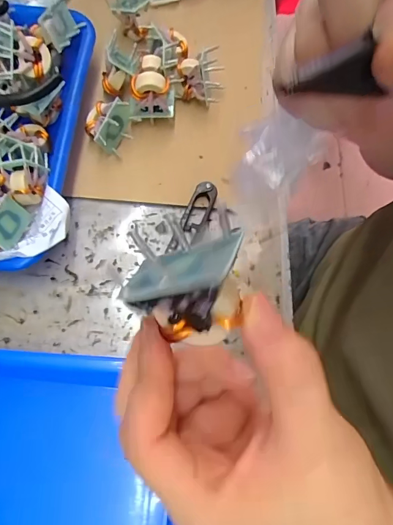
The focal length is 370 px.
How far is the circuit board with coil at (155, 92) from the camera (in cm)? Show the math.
Edges: (152, 70), (152, 121)
Physical span ≈ 4.3 cm
Span in pixels = 121 - 70 = 51 px
Depth = focal length × physical span / span in pixels = 370 × 4.3 / 51 = 31.2 cm
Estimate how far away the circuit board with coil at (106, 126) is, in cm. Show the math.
Edges: (116, 98), (116, 154)
Physical span ≈ 4.9 cm
Span in pixels = 154 - 98 = 56 px
Depth = focal length × physical span / span in pixels = 370 × 4.9 / 56 = 32.4 cm
